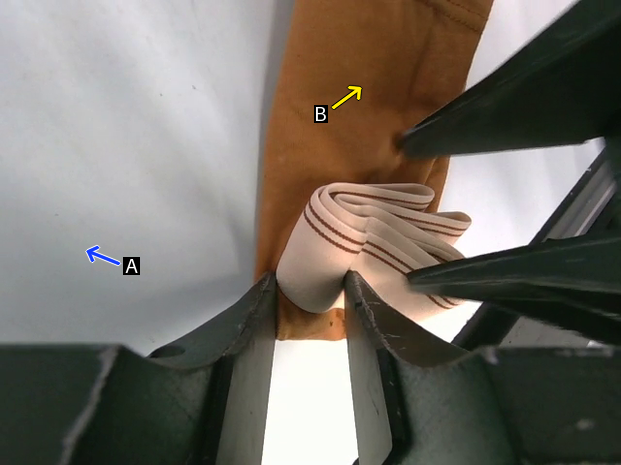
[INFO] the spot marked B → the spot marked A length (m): 0.111
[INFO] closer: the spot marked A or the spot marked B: spot marked A
